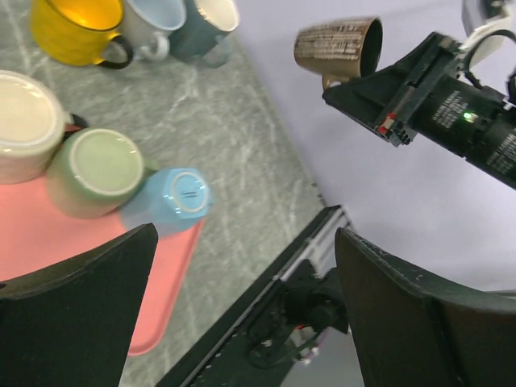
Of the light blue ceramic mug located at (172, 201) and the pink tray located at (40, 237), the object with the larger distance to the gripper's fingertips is the pink tray.
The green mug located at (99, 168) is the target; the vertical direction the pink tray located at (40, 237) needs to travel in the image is up.
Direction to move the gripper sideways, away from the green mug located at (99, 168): right.
